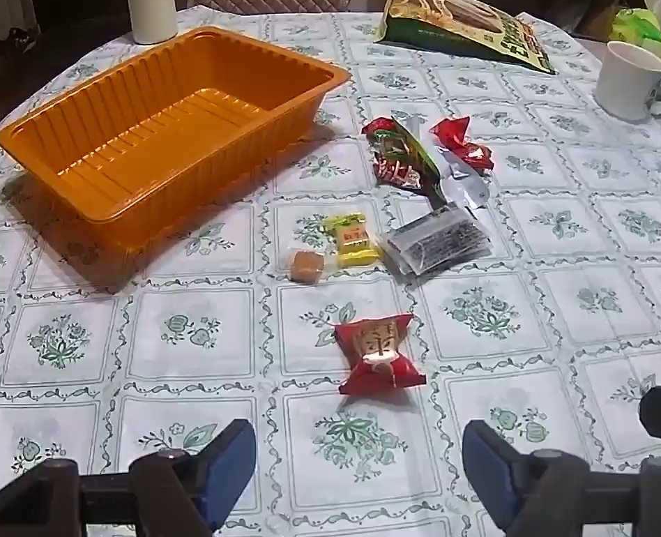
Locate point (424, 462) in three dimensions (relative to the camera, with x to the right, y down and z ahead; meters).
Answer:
(0.054, 0.111, 0.280)

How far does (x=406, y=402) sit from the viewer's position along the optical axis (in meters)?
0.307

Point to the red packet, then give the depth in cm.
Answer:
(378,351), 29.6 cm

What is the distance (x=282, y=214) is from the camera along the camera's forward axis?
0.420 meters

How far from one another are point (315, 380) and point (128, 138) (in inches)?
13.23

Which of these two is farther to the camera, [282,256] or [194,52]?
[194,52]

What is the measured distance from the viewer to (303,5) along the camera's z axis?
49.13 inches

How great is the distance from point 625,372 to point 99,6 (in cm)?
331.0

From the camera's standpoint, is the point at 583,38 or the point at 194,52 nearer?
the point at 194,52

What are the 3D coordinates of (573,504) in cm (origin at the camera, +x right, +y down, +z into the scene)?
(3.9, 3.8, 7.1)

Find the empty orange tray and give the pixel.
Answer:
(108, 210)

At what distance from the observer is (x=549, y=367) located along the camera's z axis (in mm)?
325

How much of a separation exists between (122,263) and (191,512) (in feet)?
1.121

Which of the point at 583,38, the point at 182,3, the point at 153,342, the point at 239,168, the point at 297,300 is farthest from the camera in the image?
the point at 182,3

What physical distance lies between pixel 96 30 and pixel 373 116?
280.4 cm

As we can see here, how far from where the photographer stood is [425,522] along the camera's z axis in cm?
25.5

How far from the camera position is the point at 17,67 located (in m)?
2.356

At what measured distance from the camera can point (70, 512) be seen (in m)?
0.069

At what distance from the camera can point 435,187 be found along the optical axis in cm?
42.5
